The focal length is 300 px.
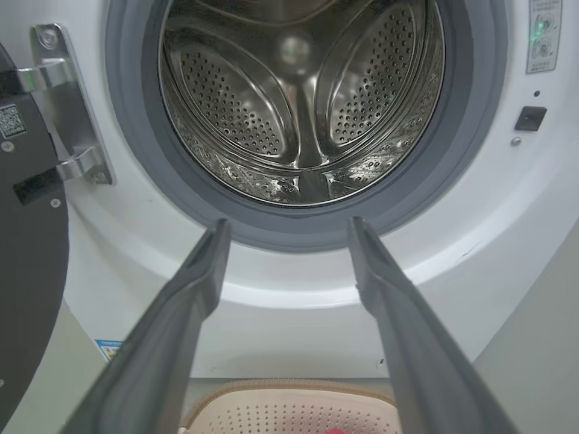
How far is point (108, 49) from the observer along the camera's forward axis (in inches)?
9.16

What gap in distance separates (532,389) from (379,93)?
0.638 meters

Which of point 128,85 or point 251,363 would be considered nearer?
point 128,85

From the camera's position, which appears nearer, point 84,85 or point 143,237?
point 84,85

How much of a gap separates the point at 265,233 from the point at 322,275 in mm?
99

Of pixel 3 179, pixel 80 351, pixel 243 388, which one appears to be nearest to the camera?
pixel 3 179

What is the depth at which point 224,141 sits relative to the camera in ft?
2.149

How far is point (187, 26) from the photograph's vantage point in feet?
1.749

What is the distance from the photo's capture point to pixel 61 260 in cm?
26.5

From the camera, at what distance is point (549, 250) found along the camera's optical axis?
1.102ft

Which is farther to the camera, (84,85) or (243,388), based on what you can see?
(243,388)

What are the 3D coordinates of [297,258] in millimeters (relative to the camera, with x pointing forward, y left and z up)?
(372, -10, -52)

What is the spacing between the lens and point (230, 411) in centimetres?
40.8

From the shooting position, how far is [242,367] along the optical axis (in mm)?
497

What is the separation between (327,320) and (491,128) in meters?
0.302

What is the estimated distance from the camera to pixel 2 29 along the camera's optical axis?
0.689ft

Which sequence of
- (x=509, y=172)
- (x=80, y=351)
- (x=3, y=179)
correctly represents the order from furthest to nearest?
1. (x=80, y=351)
2. (x=509, y=172)
3. (x=3, y=179)

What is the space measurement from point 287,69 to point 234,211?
371 mm

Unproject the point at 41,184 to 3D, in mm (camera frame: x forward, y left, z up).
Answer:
(236, 200, 26)

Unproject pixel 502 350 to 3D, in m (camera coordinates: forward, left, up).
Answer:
(0.585, -0.427, -0.269)

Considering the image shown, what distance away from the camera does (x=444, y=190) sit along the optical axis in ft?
1.016

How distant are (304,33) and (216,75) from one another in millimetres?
189

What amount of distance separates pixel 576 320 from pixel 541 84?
0.674m
